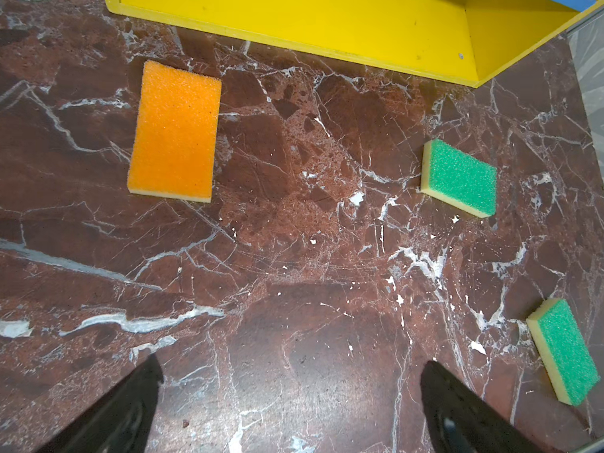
Question: Along the gripper's pointing direction, would the orange rectangular sponge near (x=175, y=143) lie beyond a 5 in advance?
Answer: Yes.

Question: Along the gripper's pointing direction, would the green sponge near (x=459, y=179) lie beyond a 30 in advance?
Answer: No.

Question: My hand camera: how far up or down to the orange rectangular sponge near (x=175, y=143) from my aim?
Answer: Up: 1.6 in.

Question: teleop check: sideways distance from claw to the orange rectangular sponge near (x=175, y=143)?
Answer: Left: 4.1 in.

Question: Would lining up on the green sponge near (x=459, y=179) mean heading right?
Answer: Yes.

